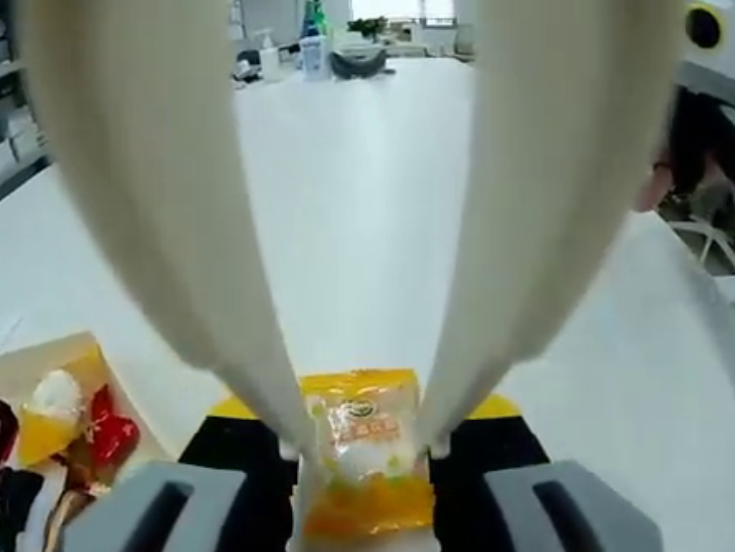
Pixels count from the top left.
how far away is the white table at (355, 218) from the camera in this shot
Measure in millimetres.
Around 271mm.
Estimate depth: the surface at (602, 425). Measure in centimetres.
It's 12.2cm away.
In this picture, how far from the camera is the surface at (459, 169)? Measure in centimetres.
33.5cm from the camera.
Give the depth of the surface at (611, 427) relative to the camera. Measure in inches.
I'd say 4.7in.
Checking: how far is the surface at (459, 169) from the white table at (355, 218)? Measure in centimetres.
About 13.8cm, straight-line.
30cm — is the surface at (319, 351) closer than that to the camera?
yes
